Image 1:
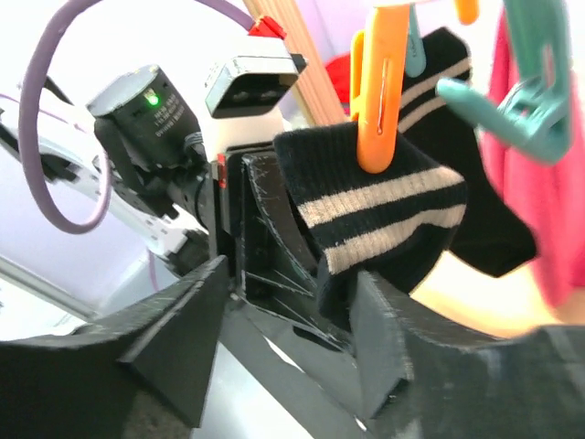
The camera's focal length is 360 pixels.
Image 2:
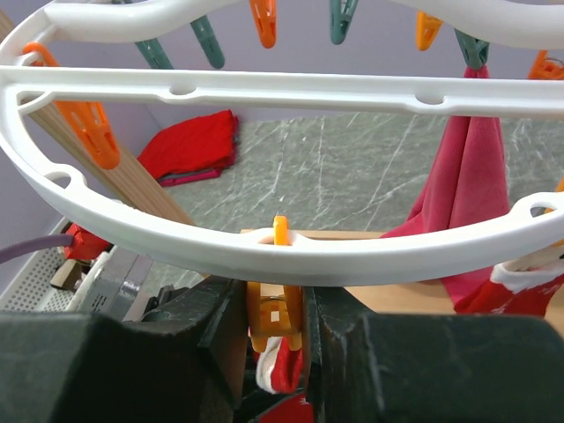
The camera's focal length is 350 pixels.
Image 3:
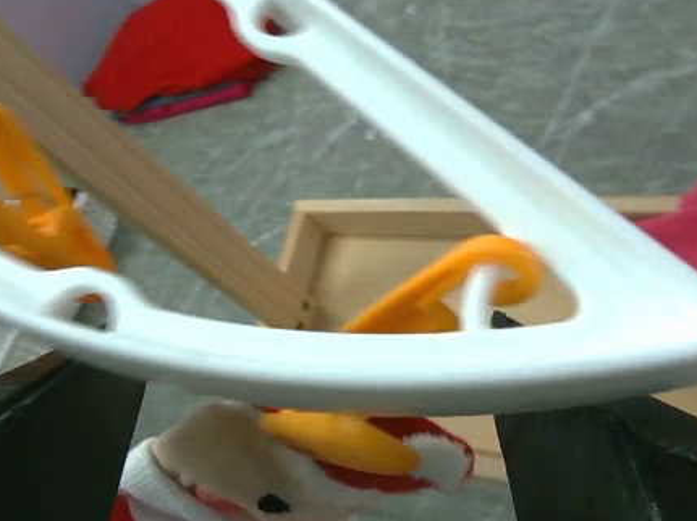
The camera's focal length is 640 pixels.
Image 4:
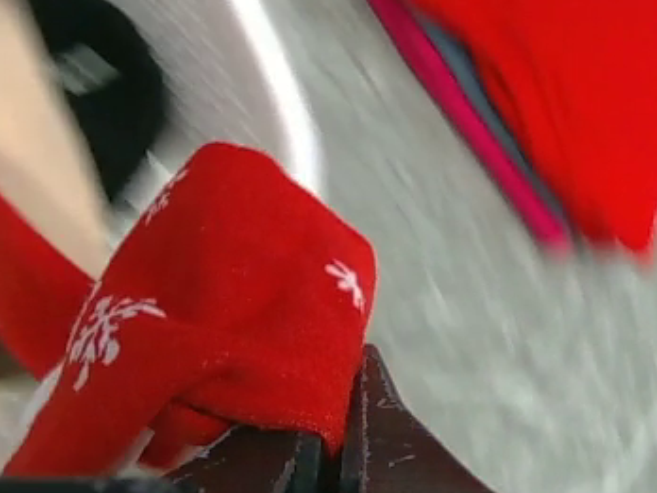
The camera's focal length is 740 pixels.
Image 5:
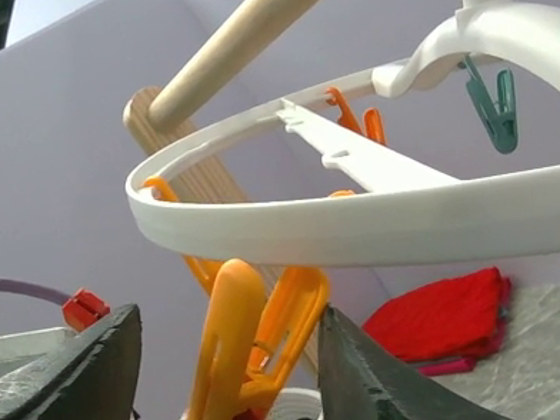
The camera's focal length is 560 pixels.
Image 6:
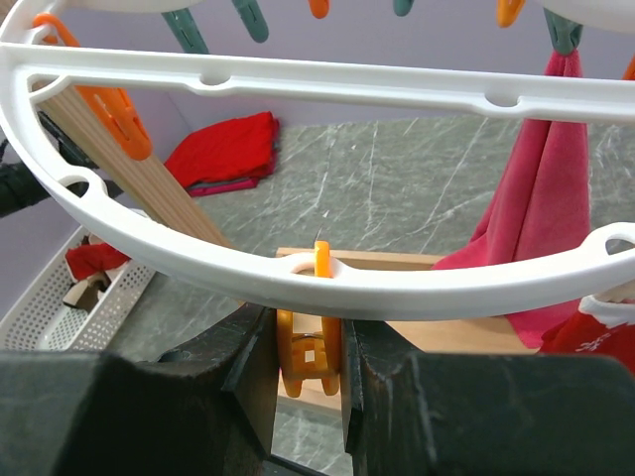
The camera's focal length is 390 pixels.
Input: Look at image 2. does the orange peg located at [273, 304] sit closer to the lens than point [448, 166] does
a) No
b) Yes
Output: b) Yes
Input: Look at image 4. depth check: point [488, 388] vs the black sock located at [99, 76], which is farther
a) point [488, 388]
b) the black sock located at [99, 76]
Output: a) point [488, 388]
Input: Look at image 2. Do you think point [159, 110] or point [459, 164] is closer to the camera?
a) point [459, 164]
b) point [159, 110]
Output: a) point [459, 164]
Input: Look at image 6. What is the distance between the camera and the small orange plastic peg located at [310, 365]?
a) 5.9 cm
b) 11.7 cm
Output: b) 11.7 cm
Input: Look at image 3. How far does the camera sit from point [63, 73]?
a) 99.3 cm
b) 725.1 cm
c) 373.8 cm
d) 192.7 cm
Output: a) 99.3 cm
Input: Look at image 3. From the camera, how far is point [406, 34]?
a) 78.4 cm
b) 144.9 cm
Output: a) 78.4 cm
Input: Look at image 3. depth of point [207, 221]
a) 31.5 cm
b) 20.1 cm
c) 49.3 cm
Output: c) 49.3 cm
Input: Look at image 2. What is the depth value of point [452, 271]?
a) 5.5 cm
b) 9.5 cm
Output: b) 9.5 cm
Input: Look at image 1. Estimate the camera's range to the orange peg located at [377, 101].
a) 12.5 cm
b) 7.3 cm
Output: a) 12.5 cm
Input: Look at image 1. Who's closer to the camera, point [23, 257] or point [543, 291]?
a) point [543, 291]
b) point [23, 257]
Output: a) point [543, 291]
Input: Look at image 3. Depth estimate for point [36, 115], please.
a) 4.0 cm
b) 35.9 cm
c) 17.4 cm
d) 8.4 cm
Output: b) 35.9 cm
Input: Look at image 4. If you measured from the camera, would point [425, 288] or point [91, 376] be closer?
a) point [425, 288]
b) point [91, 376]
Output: b) point [91, 376]
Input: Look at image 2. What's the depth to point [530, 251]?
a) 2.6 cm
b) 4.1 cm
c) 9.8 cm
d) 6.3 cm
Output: c) 9.8 cm
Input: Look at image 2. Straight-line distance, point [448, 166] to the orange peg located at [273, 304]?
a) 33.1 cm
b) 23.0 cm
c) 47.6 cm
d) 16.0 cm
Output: a) 33.1 cm
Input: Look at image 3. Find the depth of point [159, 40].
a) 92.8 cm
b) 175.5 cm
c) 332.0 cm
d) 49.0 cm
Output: a) 92.8 cm
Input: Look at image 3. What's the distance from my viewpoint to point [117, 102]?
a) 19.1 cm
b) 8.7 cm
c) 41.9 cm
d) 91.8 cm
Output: d) 91.8 cm
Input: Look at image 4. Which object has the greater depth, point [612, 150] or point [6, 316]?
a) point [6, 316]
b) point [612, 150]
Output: b) point [612, 150]
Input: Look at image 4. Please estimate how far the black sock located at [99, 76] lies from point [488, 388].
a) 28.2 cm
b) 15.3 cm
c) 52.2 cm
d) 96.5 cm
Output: a) 28.2 cm
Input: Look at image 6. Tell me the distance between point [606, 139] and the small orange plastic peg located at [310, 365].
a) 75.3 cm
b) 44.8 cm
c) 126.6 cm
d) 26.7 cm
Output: a) 75.3 cm
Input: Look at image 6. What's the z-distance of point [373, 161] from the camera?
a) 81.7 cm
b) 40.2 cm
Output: a) 81.7 cm
